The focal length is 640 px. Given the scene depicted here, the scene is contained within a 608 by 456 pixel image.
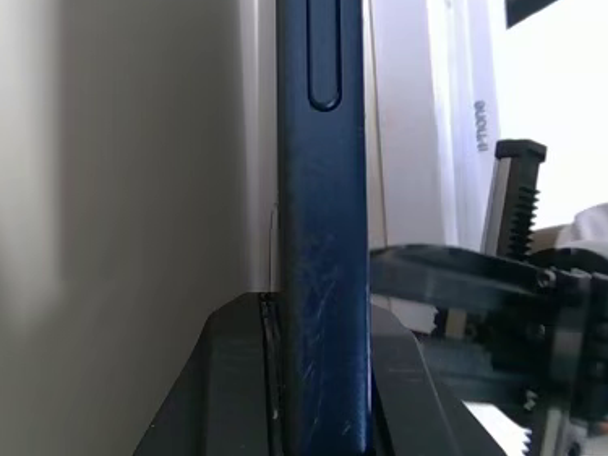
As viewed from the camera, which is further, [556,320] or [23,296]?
[556,320]

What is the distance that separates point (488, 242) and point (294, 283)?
139mm

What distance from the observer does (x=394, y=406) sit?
2.63 inches

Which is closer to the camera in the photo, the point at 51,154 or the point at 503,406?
the point at 51,154

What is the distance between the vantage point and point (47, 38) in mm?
92

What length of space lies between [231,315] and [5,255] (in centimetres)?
3.1

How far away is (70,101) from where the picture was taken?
9.4cm

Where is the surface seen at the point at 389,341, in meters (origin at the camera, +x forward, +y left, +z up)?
(0.078, -0.010, -0.014)

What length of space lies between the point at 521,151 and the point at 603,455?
8.6 cm

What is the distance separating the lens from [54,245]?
88 millimetres

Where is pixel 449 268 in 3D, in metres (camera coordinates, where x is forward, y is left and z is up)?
(0.154, -0.034, -0.010)

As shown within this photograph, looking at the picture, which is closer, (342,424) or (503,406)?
(342,424)

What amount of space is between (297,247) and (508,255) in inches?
5.29

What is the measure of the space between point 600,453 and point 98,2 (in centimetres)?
16.6

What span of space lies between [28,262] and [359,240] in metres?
0.046

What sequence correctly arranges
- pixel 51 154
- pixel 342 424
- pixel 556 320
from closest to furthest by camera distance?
pixel 342 424
pixel 51 154
pixel 556 320

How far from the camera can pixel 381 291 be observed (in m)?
0.146

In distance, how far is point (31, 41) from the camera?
8.9 cm

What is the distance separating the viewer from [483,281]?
6.14 inches

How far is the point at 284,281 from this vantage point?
65 mm

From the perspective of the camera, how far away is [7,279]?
3.16 inches

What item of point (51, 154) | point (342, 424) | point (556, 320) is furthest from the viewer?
point (556, 320)

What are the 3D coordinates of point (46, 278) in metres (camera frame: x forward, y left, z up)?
(0.086, 0.036, -0.007)
